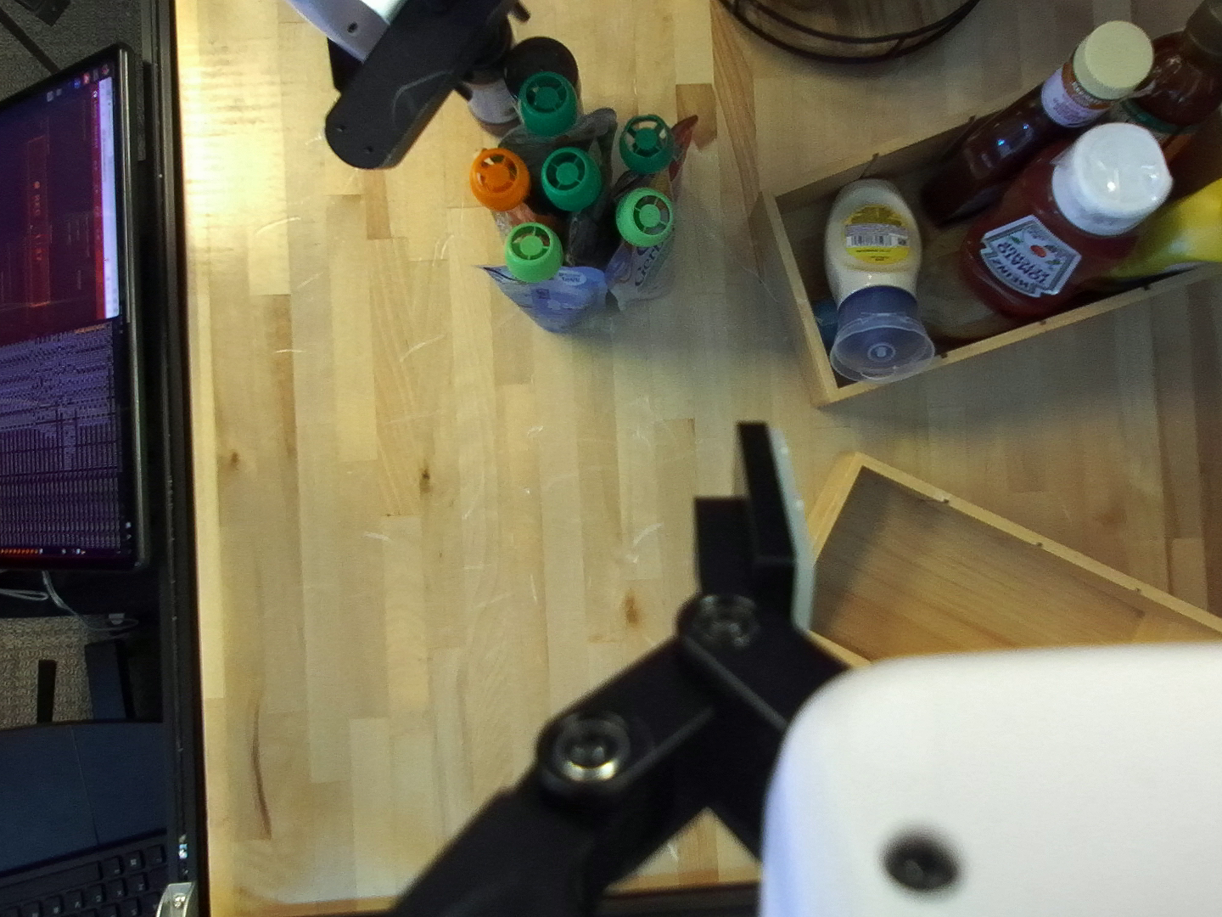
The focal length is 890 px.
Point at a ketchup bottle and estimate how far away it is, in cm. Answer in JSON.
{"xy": [1053, 237], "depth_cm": 49.5}
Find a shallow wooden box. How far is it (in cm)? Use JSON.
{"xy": [793, 208], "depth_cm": 61.3}
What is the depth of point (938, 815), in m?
0.067
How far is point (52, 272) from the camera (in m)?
0.650
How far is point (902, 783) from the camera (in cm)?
7.0
